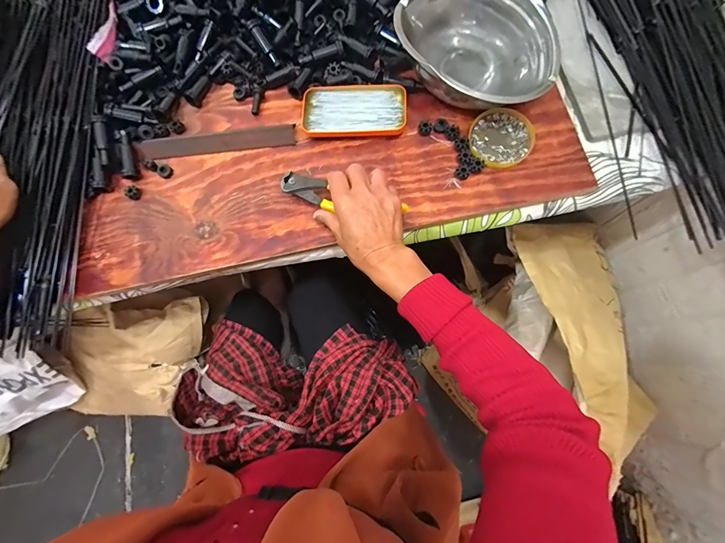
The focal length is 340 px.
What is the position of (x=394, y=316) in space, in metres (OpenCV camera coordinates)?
(0.110, 0.153, 1.143)

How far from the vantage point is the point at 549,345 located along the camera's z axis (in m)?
0.638

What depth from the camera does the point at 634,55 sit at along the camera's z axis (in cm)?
47.3

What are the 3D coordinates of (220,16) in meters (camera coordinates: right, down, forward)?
(-0.212, -0.380, 0.502)

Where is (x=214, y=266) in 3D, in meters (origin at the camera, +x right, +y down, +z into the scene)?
(-0.197, -0.006, 0.450)

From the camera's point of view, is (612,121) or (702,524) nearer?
(612,121)

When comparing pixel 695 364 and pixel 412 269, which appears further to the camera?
pixel 695 364

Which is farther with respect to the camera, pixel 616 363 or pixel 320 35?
pixel 616 363

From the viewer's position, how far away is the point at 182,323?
76.4 cm

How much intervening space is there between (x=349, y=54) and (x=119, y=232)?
422 mm

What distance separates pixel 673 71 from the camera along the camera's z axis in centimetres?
44.9

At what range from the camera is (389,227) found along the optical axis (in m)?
0.378

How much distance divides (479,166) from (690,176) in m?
0.267

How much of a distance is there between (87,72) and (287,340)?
875 millimetres

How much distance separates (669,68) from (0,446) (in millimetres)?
1948

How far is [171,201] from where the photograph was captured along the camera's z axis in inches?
18.99

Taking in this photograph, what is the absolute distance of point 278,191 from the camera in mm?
468

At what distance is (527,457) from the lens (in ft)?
0.755

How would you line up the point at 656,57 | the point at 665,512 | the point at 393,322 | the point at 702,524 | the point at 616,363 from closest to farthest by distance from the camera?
1. the point at 656,57
2. the point at 616,363
3. the point at 702,524
4. the point at 665,512
5. the point at 393,322

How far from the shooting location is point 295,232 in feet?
1.486

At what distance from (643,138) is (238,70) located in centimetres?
58.2

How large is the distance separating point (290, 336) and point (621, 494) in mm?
1009

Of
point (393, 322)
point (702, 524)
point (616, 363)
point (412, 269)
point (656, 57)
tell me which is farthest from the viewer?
point (393, 322)
